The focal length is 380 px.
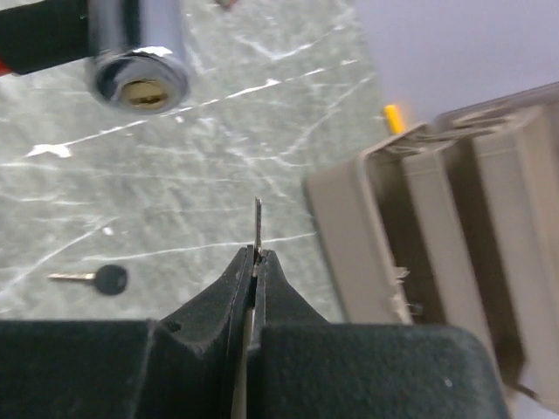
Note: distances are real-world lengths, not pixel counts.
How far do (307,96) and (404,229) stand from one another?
9.45 inches

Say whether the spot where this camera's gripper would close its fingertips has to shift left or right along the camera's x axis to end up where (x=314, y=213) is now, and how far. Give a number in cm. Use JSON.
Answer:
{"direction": "right", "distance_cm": 5.7}

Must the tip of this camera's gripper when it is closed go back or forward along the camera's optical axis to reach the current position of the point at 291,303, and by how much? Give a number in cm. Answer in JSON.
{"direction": "back", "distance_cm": 6.1}

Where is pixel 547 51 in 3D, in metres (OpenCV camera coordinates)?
(0.388, -0.229, 0.550)

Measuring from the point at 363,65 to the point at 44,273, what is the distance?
0.612 meters

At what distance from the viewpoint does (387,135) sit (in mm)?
726

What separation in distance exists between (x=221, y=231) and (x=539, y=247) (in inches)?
14.31

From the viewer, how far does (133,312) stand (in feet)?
1.150

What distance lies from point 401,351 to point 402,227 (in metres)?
0.520

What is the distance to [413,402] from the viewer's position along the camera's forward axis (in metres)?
0.029

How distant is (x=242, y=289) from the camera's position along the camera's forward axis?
9.8 centimetres

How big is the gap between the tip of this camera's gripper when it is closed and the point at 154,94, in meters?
0.075

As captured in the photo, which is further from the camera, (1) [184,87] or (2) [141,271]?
(2) [141,271]

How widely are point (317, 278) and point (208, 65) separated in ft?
1.038

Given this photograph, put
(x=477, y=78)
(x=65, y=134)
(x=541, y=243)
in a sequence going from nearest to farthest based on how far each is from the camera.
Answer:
1. (x=65, y=134)
2. (x=541, y=243)
3. (x=477, y=78)

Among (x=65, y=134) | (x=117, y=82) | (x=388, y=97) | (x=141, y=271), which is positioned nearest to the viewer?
(x=117, y=82)

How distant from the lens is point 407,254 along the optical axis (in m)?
0.532

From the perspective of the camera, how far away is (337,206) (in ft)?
1.616

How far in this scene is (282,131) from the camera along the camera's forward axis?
20.60 inches

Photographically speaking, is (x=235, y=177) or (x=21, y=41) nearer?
(x=21, y=41)

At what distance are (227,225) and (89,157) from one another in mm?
164

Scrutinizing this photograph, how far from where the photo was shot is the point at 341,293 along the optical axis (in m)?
0.549

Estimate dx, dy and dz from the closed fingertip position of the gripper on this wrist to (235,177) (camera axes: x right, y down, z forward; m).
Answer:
(-0.044, -0.056, 0.306)

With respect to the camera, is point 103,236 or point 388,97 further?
point 388,97

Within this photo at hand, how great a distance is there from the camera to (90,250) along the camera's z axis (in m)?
0.331

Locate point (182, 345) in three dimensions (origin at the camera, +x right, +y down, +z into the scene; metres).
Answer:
(-0.011, 0.015, 0.042)

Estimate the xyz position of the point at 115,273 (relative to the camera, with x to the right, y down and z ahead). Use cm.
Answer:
(-14.9, 5.8, 34.1)
